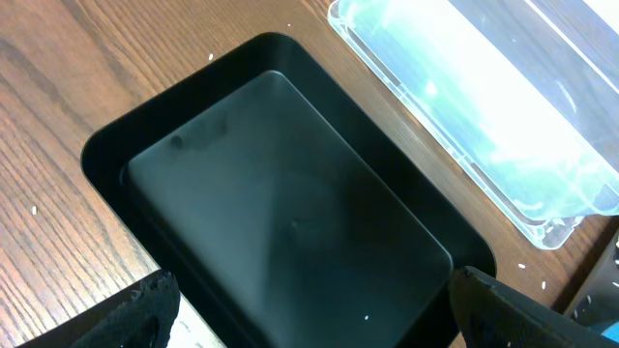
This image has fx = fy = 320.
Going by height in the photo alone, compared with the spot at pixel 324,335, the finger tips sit higher.
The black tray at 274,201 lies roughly 166 millimetres from the fingertips.
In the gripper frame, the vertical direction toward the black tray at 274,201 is down.
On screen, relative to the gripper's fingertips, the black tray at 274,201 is higher.
